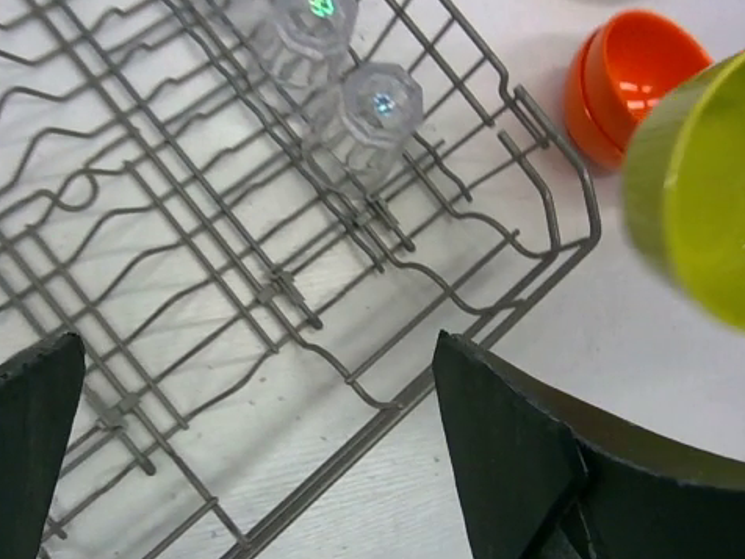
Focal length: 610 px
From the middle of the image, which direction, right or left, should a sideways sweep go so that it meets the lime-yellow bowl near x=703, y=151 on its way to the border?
right
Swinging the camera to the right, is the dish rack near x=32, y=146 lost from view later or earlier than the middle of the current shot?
earlier
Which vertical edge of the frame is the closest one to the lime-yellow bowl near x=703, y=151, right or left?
right
